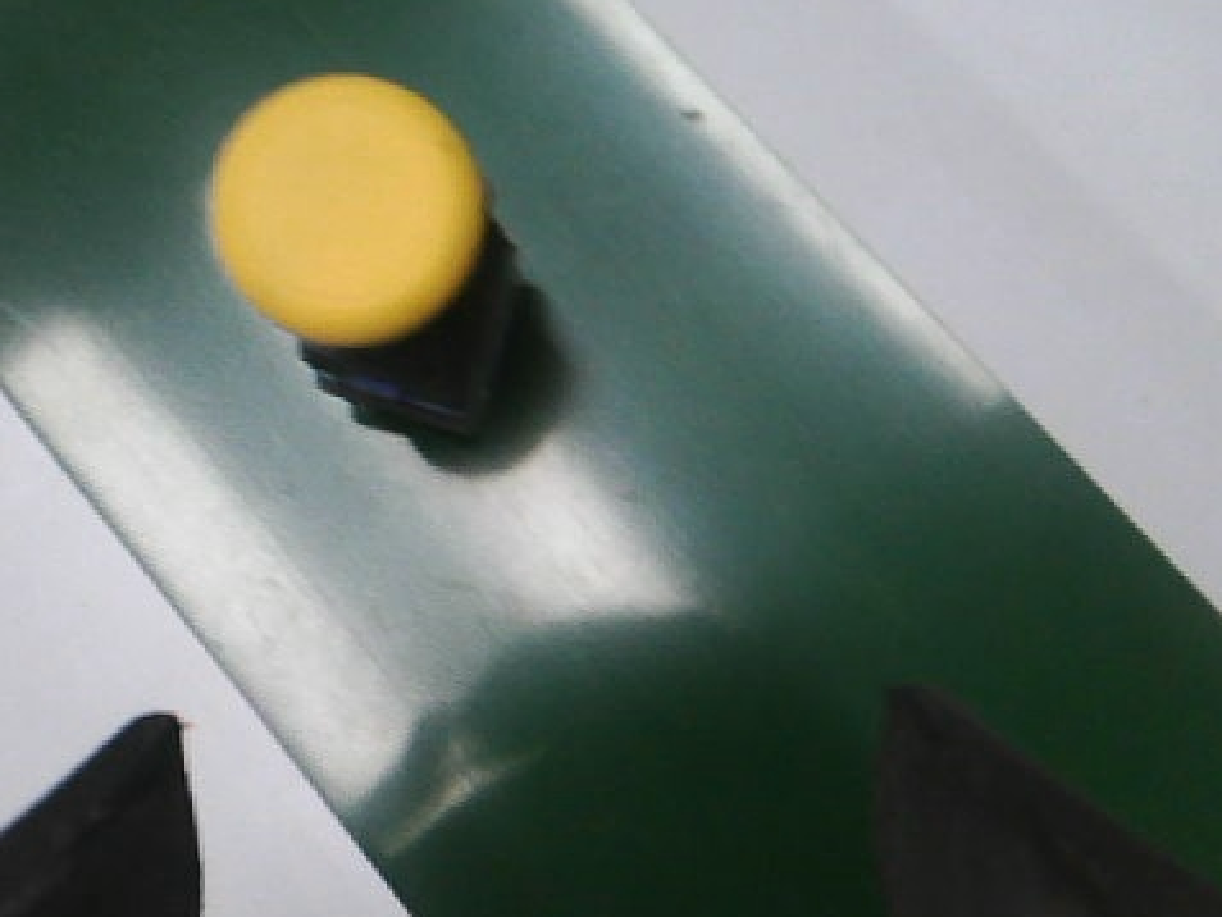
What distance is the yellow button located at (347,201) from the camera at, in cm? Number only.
17.2
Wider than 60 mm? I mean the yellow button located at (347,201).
no
